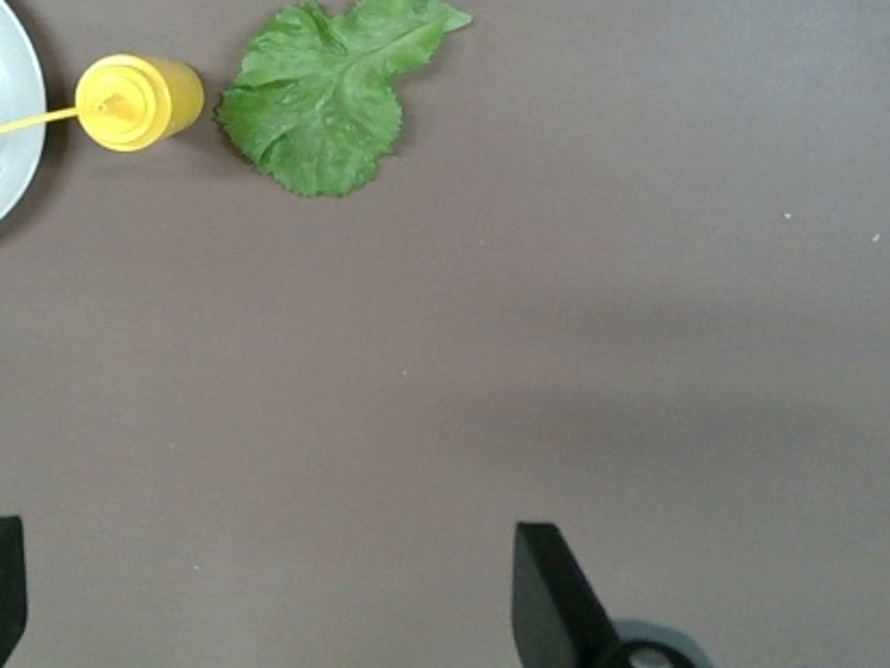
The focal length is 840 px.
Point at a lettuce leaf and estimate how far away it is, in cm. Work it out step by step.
Position in the image: (314, 113)
Endpoints: (262, 31), (400, 115)
Apparent span = √((400 − 262)² + (115 − 31)²) = 162 px
Actual span ≈ 10.2 cm
Depth = focal length × actual span / apparent span = 840 × 10.2 / 162 = 52.9 cm
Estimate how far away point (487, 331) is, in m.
0.584
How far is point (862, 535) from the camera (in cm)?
61.3
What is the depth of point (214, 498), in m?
0.608
